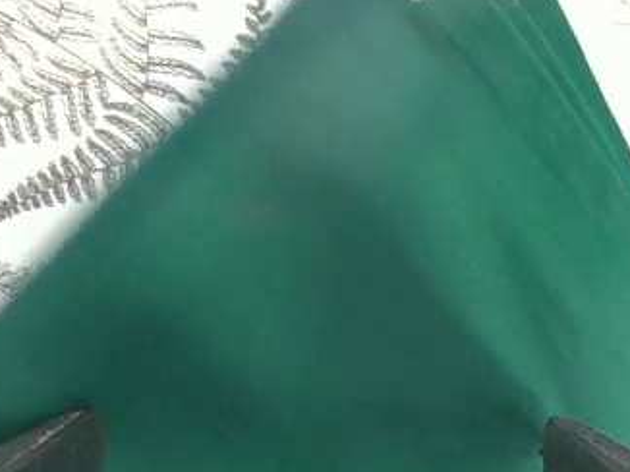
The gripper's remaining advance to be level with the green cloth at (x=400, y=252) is two inches.
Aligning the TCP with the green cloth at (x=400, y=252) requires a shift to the right.
